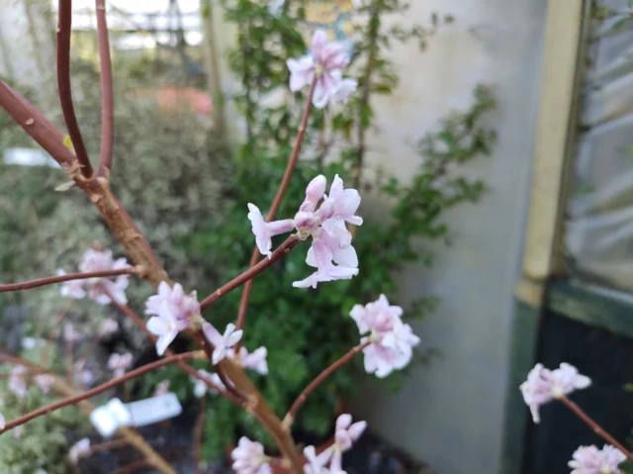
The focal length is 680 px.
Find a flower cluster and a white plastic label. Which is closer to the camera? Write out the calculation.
Flower cluster: pixel (319, 230), depth ≈ 25.9 cm
White plastic label: pixel (135, 413), depth ≈ 54.6 cm
Depths: 25.9 < 54.6
Answer: flower cluster
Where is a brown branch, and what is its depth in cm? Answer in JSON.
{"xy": [277, 202], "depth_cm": 33.0}
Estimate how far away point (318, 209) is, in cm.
25.8
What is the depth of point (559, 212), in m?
0.524
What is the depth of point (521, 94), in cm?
55.7
